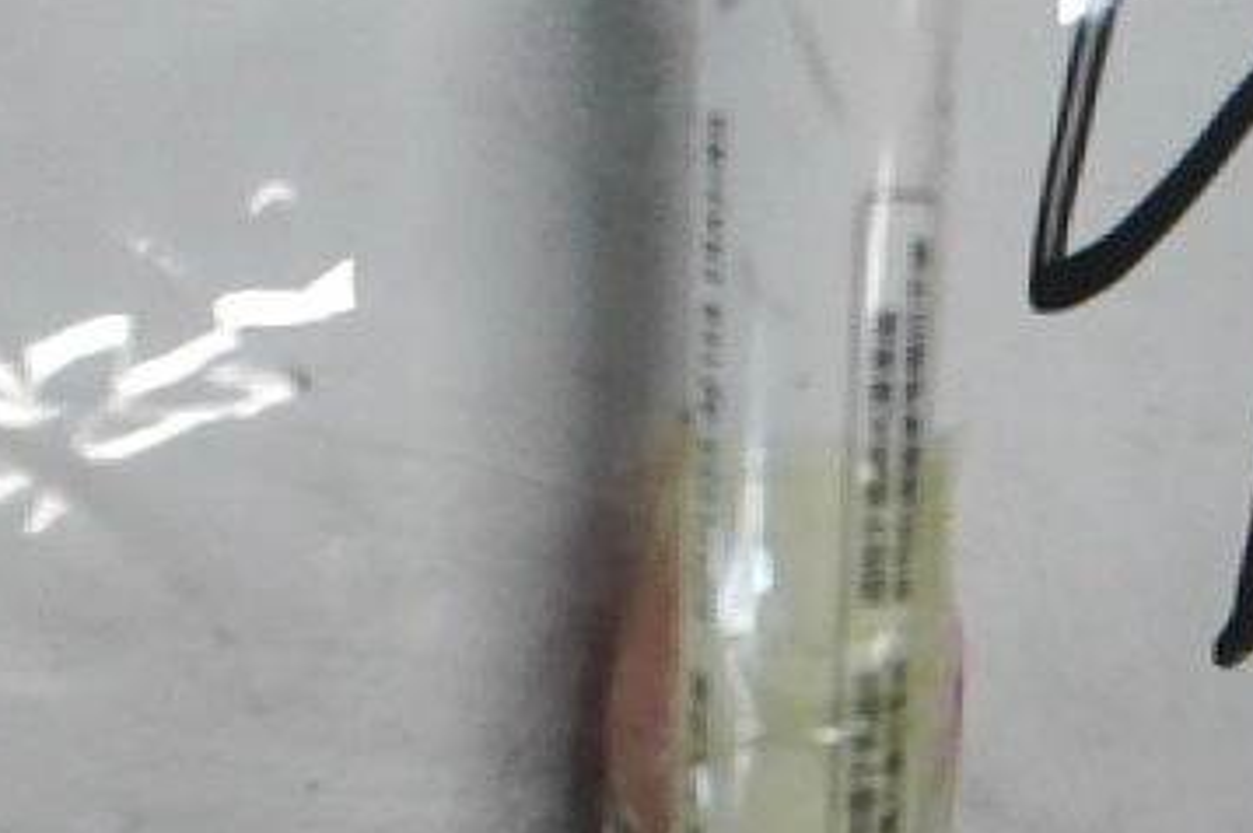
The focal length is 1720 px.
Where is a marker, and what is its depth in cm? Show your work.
Pixel: (817, 708)
Edge pixels: (677, 692), (953, 706)
Apparent size = sqrt((953 - 677)**2 + (706 - 692)**2) = 276 px
Real size ~ 1.8 cm
Depth = focal length * real size / apparent size = 1720 * 1.8 / 276 = 11.2 cm
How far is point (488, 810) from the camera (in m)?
0.122
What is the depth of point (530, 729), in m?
0.123
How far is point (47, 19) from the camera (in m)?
0.097
